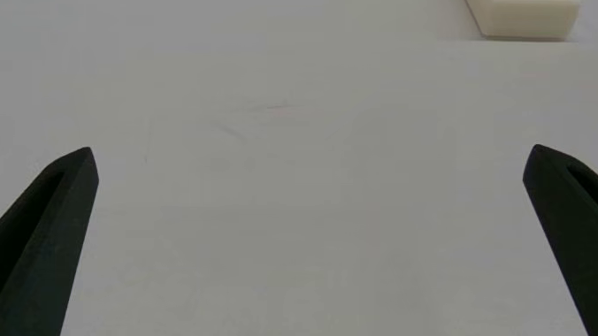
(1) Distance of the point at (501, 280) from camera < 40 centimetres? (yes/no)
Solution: yes
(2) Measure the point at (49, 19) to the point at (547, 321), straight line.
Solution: 36.5 centimetres
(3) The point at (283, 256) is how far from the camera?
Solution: 24.6 centimetres
